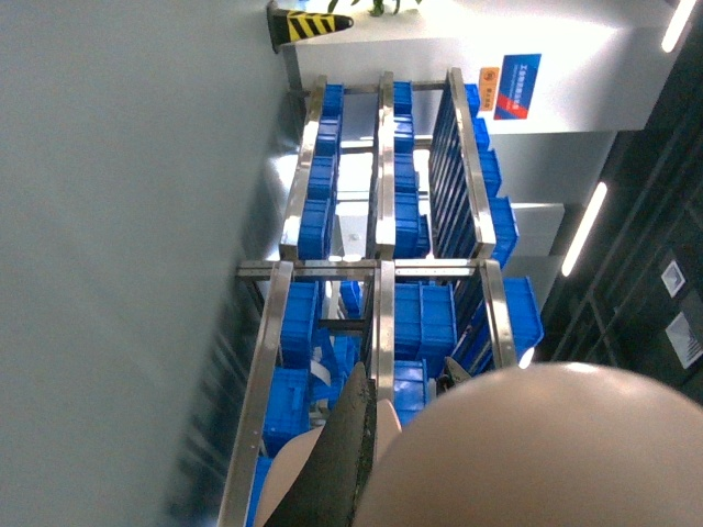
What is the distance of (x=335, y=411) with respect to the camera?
85 mm

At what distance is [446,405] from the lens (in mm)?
74

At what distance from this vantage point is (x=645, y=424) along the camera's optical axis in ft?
0.205

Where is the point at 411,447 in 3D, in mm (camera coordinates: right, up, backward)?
(8, -28, -71)

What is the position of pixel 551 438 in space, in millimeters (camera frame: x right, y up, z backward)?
(27, -24, -63)

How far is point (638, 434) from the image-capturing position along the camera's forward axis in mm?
61

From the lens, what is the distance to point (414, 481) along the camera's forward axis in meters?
0.065

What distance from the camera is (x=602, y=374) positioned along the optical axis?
0.236 ft

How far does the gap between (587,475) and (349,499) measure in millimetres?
35

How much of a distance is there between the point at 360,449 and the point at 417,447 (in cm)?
1.4

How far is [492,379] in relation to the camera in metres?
0.075

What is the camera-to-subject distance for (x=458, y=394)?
7.6 cm

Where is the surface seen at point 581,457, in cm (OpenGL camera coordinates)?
(3.0, -2.5, -6.0)

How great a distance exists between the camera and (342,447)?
78mm

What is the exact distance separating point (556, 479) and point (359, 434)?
3.5cm
